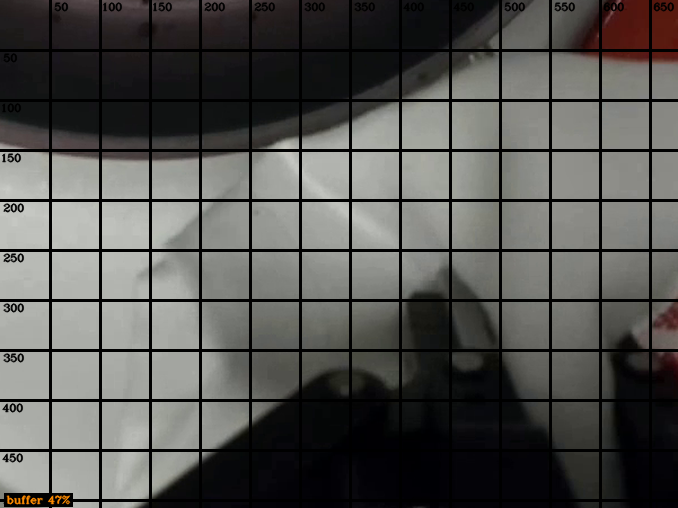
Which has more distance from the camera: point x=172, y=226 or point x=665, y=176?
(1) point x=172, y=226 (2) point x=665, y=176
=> (1) point x=172, y=226
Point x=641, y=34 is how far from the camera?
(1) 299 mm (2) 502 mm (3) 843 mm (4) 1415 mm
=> (1) 299 mm
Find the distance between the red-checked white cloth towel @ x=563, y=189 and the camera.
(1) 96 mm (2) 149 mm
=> (2) 149 mm
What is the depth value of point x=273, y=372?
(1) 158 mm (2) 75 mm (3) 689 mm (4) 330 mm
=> (1) 158 mm
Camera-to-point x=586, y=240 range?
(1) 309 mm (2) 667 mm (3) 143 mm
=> (3) 143 mm
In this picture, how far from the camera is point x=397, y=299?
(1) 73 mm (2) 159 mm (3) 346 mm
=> (2) 159 mm
